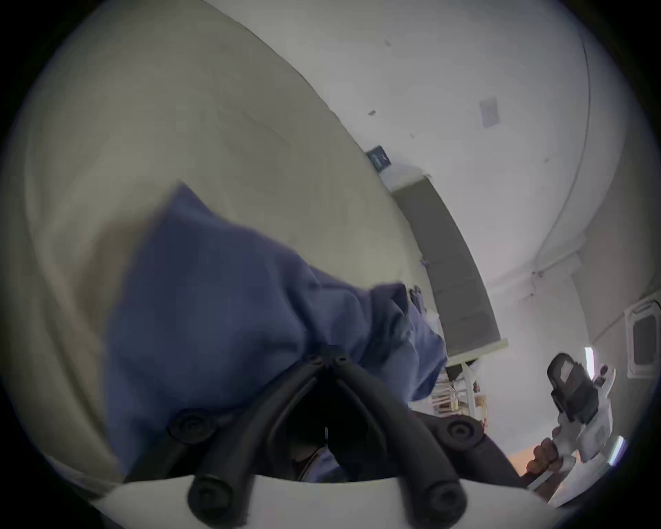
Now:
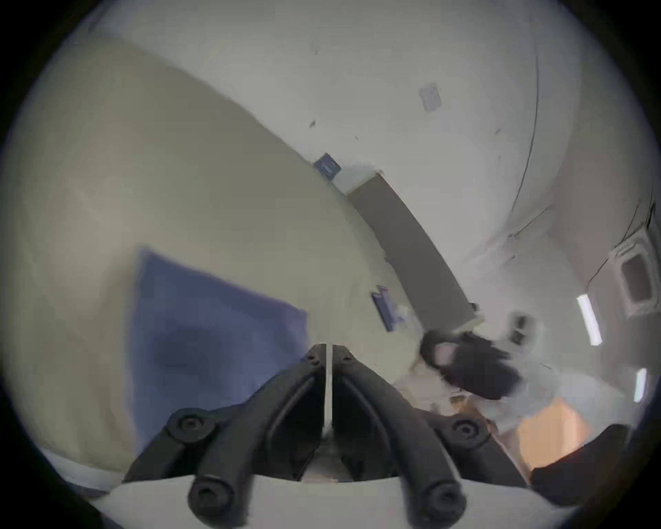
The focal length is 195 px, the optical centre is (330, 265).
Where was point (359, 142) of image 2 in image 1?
[413, 141]
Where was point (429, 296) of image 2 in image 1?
[459, 311]
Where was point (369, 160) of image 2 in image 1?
[420, 163]
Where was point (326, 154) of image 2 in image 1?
[379, 146]
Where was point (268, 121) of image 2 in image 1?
[328, 97]
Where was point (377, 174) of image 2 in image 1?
[425, 177]
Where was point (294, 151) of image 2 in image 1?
[348, 133]
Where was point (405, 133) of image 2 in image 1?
[459, 143]
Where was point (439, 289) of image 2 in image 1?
[471, 306]
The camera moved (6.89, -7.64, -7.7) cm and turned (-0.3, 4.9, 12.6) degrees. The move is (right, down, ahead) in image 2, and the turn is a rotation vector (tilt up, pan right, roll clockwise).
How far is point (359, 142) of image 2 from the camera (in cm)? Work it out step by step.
In image 1: (413, 141)
Lens distortion: too large to triangulate
Estimated depth: about 113.4 cm
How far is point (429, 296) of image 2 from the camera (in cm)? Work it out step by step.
In image 1: (459, 311)
Lens distortion: too large to triangulate
Estimated depth: about 91.2 cm
